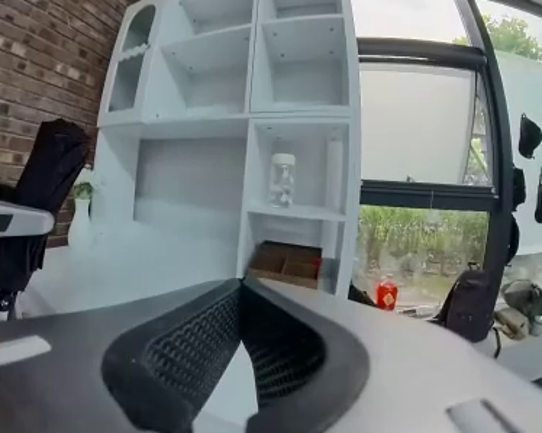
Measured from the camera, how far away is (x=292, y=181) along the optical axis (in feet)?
1.88

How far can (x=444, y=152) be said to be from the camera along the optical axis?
3.551ft

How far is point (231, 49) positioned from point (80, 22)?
0.75 m

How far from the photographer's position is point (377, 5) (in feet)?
3.16

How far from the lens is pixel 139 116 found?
0.62 meters

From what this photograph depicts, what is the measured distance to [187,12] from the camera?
67.5 cm

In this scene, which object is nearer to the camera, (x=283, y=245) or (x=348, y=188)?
(x=348, y=188)

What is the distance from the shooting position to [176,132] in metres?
0.76

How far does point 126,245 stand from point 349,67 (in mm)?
1038

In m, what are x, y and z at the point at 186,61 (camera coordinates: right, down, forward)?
(-0.343, -0.630, 0.710)

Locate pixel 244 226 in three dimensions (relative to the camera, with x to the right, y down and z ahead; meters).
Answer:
(-0.072, 0.028, 0.590)

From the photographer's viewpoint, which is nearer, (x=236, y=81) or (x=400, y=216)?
(x=236, y=81)

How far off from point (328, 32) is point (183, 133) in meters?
0.65

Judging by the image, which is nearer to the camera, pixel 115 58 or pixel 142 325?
pixel 142 325

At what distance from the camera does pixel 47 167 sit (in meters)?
0.16

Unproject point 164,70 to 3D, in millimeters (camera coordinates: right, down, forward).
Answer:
(-408, -556, 659)

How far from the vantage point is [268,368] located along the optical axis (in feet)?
0.31

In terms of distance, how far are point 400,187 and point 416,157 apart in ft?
0.97

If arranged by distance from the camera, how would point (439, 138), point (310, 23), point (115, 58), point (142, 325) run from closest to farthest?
point (142, 325)
point (310, 23)
point (115, 58)
point (439, 138)

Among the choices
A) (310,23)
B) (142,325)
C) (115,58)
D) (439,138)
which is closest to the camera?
(142,325)

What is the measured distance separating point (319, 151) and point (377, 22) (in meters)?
1.10

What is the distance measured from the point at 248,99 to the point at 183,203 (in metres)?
0.59

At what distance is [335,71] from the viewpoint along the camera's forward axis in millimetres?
690
